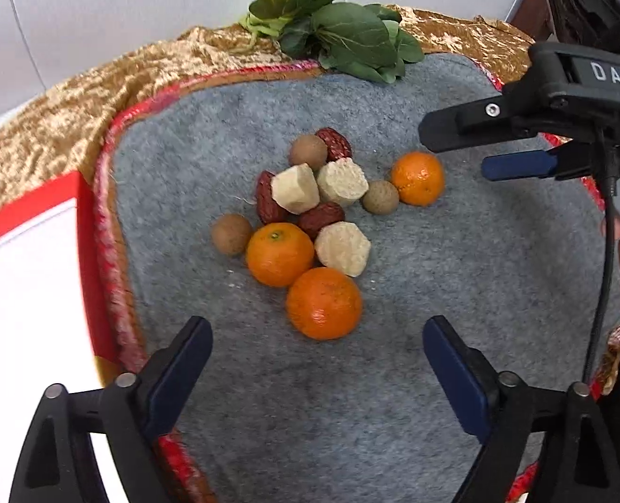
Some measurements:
Which of these two is further from the camera: pixel (192, 170), pixel (338, 0)? Return JSON. -> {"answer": "pixel (338, 0)"}
If I'm looking through this camera, how far away is pixel (546, 299) in inches? Return JSON. -> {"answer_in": 5.6}
Pixel (440, 264) and pixel (319, 437): which of them is farther from the lens? Return JSON. -> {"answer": "pixel (440, 264)"}
depth of pixel (191, 447)
I need it in inches. Return JSON. -> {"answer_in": 3.9}
Could you estimate how far pixel (289, 4) is from the camera in inches? Return JSON. -> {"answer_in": 5.8}
How far is pixel (192, 170) from pixel (546, 299) in inches? Return JSON. -> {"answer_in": 9.6}
So how far is pixel (289, 4) from pixel (191, 447) in inches? Return JSON. -> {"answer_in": 10.5}
